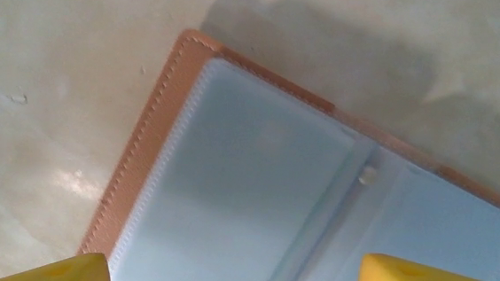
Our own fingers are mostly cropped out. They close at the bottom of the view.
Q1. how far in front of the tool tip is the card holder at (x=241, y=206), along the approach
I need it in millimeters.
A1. 31

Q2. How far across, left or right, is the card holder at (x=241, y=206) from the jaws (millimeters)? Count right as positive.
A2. 3

